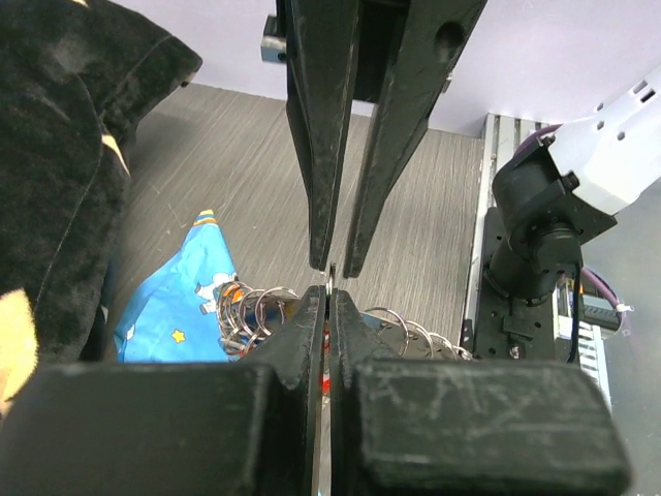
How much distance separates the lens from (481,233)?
0.46m

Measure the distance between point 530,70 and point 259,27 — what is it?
0.41 meters

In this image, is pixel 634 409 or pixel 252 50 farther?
pixel 252 50

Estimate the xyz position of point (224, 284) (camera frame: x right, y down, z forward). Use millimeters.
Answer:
(-103, 34, 394)

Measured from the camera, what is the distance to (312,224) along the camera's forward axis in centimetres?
13.7

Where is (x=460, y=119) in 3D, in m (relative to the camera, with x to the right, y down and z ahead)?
(0.206, -0.207, 0.641)

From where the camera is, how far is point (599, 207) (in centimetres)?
29.0

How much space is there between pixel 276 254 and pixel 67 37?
279 mm

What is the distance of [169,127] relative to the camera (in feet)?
1.92

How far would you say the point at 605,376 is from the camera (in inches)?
14.12

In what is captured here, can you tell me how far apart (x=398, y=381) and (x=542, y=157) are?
33.5 cm

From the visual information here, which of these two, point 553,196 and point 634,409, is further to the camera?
point 634,409

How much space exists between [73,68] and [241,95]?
30.5 centimetres

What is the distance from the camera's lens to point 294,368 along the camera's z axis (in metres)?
0.07

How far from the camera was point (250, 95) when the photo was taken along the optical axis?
0.64 meters

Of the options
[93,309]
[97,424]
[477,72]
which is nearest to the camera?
[97,424]

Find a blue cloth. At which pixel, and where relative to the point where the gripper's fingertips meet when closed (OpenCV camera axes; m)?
(170, 310), offset (-0.141, 0.038, 0.213)

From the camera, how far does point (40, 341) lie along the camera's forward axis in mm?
254
